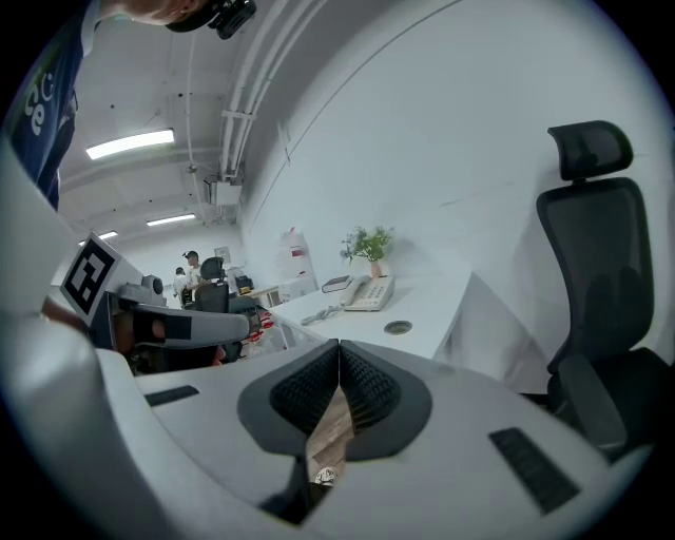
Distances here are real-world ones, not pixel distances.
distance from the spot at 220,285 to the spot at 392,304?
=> Roughly 145.6 cm.
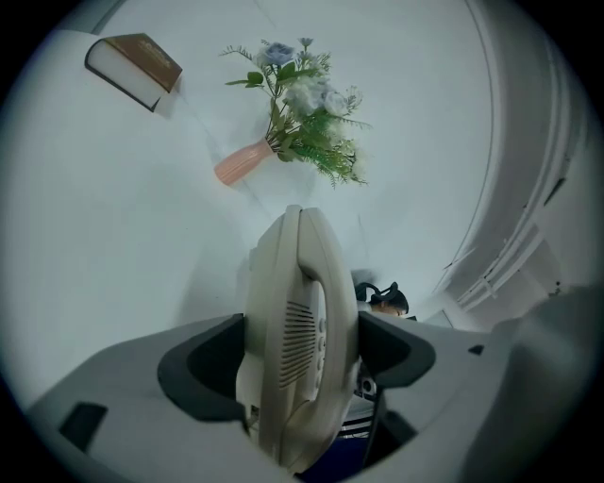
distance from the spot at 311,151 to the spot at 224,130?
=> Roughly 26.1 cm.
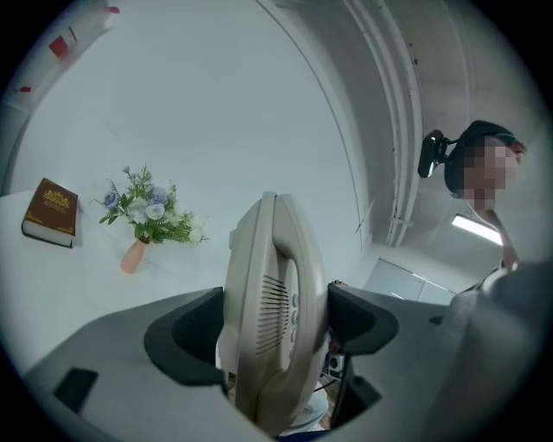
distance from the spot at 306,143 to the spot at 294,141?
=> Roughly 10.3 cm.
